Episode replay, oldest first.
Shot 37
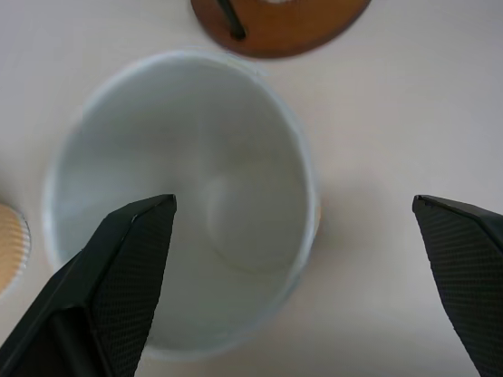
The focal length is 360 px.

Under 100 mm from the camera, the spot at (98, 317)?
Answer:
Yes
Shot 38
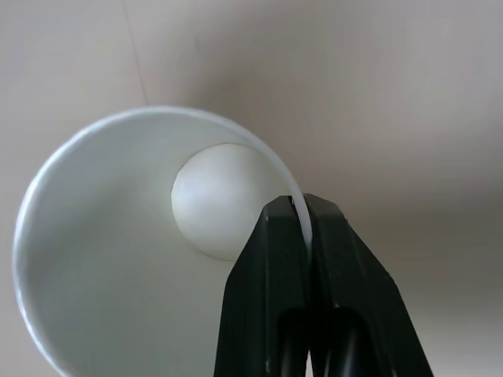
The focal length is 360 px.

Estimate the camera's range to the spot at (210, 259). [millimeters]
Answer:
Roughly 145 mm
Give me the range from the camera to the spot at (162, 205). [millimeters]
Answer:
Roughly 138 mm
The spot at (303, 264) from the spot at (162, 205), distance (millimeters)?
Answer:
Roughly 84 mm
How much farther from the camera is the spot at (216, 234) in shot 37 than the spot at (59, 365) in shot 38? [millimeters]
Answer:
98 mm
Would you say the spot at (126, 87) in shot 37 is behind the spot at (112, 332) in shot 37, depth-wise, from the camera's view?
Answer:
Yes
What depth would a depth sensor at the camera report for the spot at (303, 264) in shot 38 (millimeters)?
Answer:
Roughly 67 mm
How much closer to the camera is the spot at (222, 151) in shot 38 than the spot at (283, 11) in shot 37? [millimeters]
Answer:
61 mm
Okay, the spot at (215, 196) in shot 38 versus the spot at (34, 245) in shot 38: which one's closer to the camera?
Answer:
The spot at (34, 245) in shot 38
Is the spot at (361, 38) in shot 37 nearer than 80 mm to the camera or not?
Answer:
No
